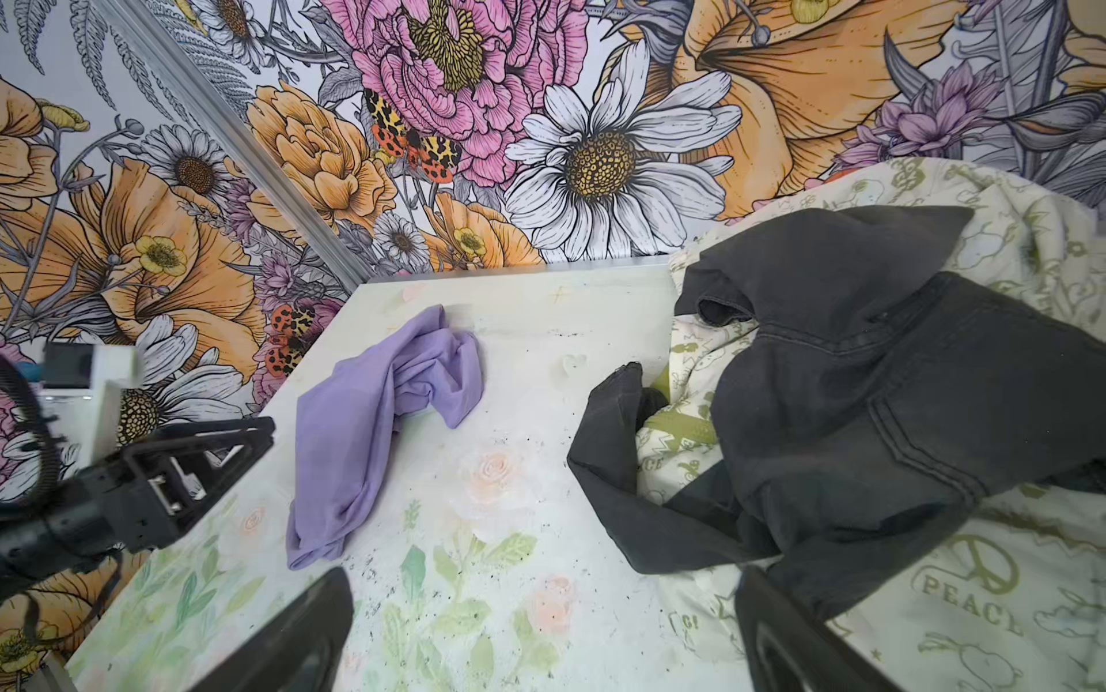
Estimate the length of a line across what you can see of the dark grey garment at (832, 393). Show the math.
Actual size ≈ 27.4 cm
Endpoints: (751, 229), (915, 560)
Apparent size = sqrt((915 - 751)^2 + (560 - 229)^2) = 369 px
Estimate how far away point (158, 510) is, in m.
0.258
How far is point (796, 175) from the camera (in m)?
0.441
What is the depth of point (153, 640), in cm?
49.3
